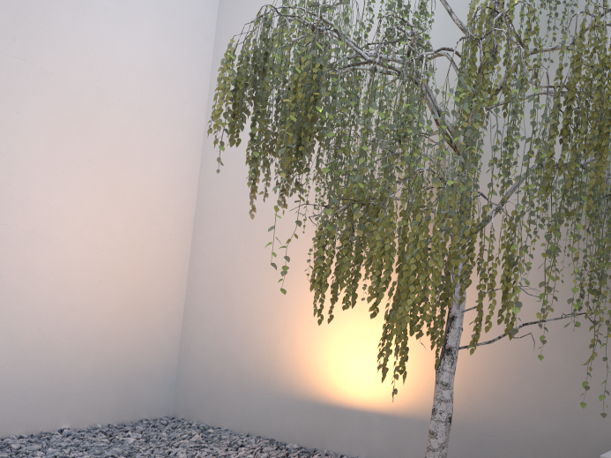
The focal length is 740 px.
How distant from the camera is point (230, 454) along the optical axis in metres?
4.28

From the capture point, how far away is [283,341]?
4804 mm

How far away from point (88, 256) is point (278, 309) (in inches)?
44.9

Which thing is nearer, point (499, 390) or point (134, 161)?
point (499, 390)

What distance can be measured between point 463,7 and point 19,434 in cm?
344

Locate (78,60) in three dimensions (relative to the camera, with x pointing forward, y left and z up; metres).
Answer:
(4.74, 1.27, 0.93)

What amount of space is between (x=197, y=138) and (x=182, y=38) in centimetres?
64

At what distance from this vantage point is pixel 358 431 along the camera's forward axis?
436 centimetres

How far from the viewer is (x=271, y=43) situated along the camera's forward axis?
125 inches

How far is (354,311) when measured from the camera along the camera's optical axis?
449 centimetres

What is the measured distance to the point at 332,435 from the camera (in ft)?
14.7

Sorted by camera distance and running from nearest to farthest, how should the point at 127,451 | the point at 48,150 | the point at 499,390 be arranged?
the point at 499,390, the point at 127,451, the point at 48,150

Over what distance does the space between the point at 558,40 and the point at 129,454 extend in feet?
10.4

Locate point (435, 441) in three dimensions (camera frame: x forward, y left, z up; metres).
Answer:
(3.39, -0.61, -1.00)

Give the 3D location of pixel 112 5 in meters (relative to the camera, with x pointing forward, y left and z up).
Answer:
(4.90, 1.12, 1.29)

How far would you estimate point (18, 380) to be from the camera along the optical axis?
4501 mm

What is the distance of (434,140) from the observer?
14.1 feet

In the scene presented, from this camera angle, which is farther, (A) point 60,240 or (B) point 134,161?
(B) point 134,161

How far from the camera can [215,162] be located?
5364mm

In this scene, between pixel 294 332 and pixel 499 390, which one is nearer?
pixel 499 390

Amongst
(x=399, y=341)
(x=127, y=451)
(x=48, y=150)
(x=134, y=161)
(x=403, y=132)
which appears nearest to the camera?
(x=399, y=341)

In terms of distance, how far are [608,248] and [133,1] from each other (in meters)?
3.42

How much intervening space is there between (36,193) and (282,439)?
2.00 meters
